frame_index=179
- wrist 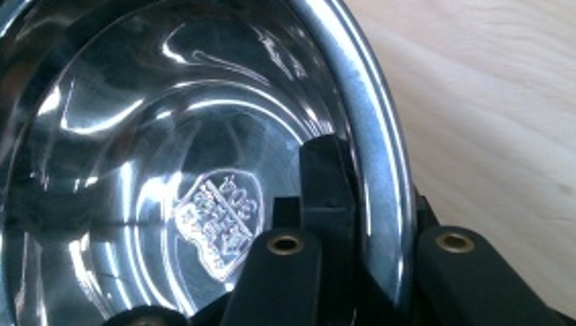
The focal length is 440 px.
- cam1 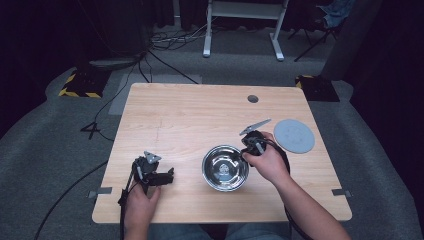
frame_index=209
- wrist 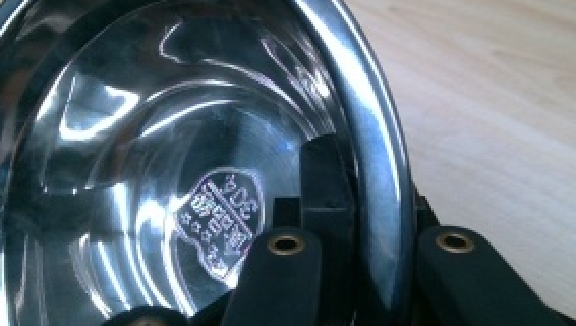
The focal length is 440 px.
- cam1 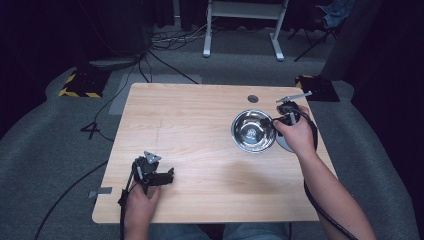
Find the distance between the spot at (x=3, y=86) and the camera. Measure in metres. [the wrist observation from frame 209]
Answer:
0.160 m
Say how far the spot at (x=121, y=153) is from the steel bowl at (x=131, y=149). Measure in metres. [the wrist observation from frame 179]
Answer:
0.004 m
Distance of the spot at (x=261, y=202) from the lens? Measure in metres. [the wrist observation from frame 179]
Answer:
0.157 m
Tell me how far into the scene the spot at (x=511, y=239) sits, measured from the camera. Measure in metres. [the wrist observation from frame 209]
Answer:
0.223 m
